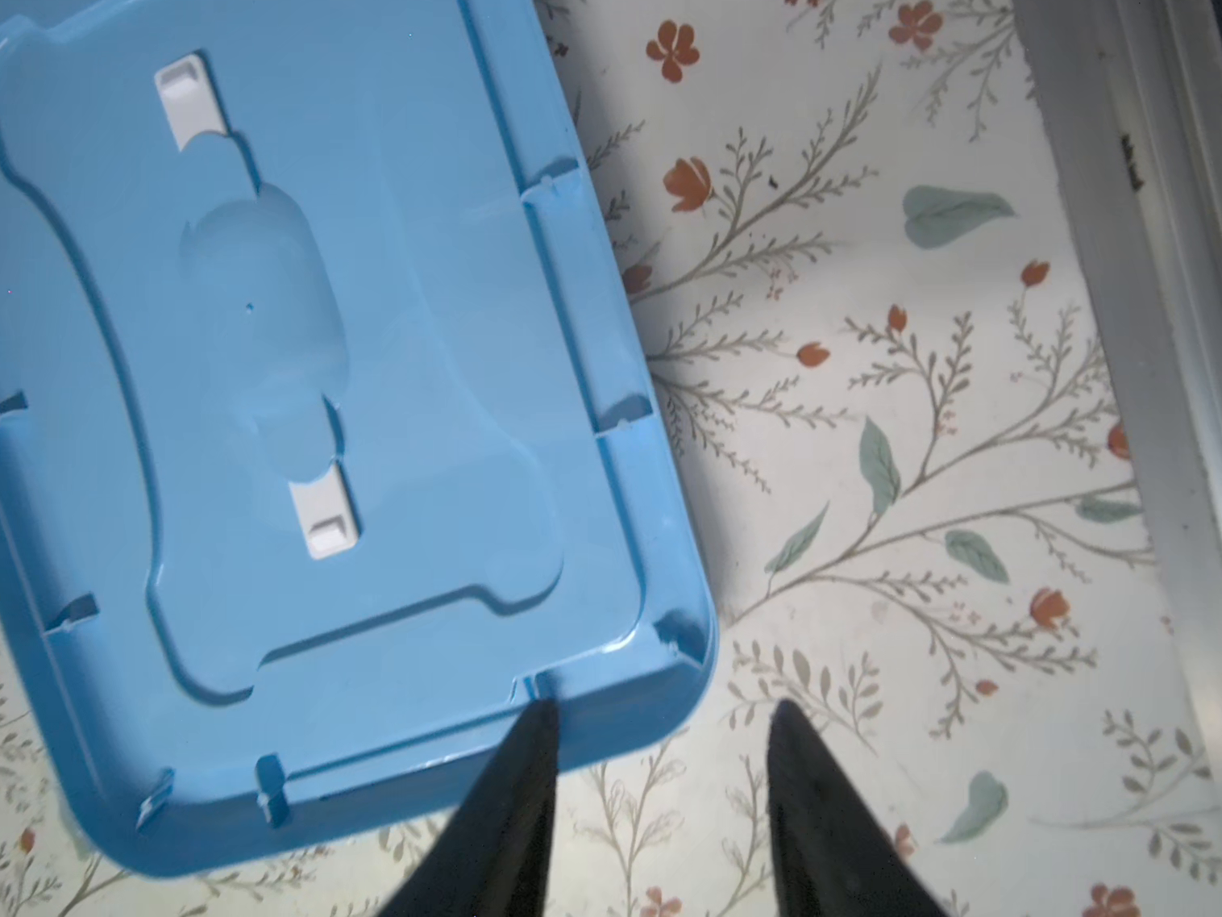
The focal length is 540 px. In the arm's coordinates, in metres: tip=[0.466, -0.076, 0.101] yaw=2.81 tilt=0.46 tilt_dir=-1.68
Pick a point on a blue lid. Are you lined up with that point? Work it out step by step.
Blue lid: pixel (284, 374)
Spot straight below the gripper: (684, 582)
Gap right in the picture ≈ -0.138 m
Gap up in the picture ≈ 0.065 m
Picture right, in the arm's axes = (cos(yaw), sin(yaw)) = (cos(2.81), sin(2.81)) = (-0.946, 0.326)
Picture up, in the arm's axes = (-sin(yaw), cos(yaw)) = (-0.326, -0.946)
Move = gap right × picture right + gap up × picture up = -0.138 × (-0.946, 0.326) + 0.065 × (-0.326, -0.946) = (0.109, -0.106) m
Goal = tip + move = (0.466, -0.076) + (0.109, -0.106) = (0.575, -0.182) m
Length of the move = √(0.109² + (-0.106)²) = 0.152 m
Lined up (within 0.02 m)? 0.152 ≥ 0.02, so no
